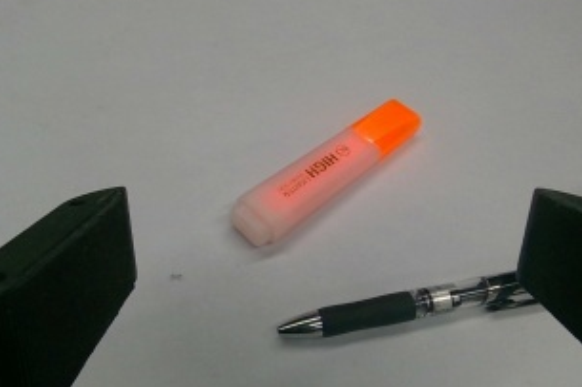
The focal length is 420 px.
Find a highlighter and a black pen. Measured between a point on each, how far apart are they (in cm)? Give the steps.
Highlighter: at (270, 210), depth ≈ 17.6 cm
Black pen: at (495, 290), depth ≈ 17.5 cm
Offset in the image plane ≈ 10.1 cm
Depth offset = 17.6 − 17.5 = 0.1 cm
Distance = √(offset in the image plane² + depth offset²) = √(10.1² + 0.1²) = 10.1 cm
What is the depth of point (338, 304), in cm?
17.0
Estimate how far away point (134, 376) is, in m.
0.144
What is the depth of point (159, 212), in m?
0.185
